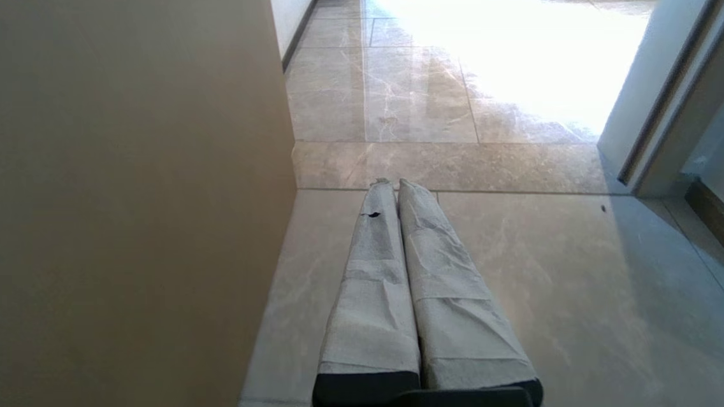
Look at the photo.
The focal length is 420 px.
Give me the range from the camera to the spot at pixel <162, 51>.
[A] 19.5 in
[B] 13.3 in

A

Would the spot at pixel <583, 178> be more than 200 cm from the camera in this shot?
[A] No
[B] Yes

A

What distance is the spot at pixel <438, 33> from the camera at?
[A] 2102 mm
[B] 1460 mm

A

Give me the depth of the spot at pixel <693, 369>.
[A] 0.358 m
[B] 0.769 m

B

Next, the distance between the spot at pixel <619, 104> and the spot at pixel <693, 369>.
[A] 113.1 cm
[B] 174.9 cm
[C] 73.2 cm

C

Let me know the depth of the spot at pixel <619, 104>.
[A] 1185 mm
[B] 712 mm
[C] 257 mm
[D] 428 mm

A

